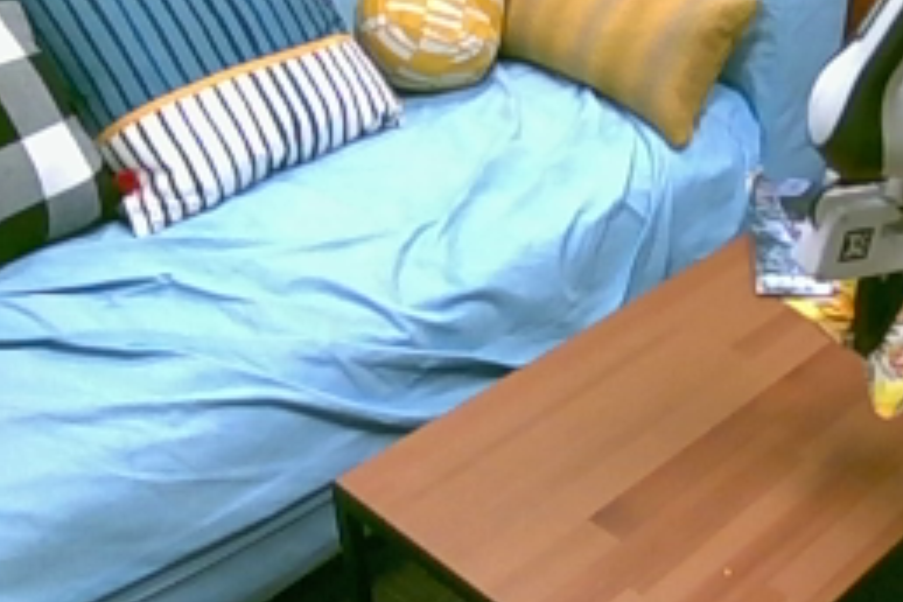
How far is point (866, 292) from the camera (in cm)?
124.5
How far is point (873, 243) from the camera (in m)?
1.19
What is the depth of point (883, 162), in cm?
103.4
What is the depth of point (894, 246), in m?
1.21
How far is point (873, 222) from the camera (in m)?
1.18
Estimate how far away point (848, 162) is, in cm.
103.3
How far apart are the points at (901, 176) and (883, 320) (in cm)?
23.7
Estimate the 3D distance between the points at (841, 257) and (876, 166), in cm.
15.6
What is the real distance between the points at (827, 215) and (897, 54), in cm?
21.3
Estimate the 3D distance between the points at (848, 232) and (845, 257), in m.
0.02
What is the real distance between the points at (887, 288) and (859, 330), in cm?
5.4
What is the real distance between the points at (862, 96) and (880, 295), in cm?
28.5
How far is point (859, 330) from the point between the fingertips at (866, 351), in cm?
2.6
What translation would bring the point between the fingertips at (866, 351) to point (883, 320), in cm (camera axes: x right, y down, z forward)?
1.1, -2.9, -2.8
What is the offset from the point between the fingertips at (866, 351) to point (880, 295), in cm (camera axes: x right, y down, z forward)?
0.4, -5.1, -4.8
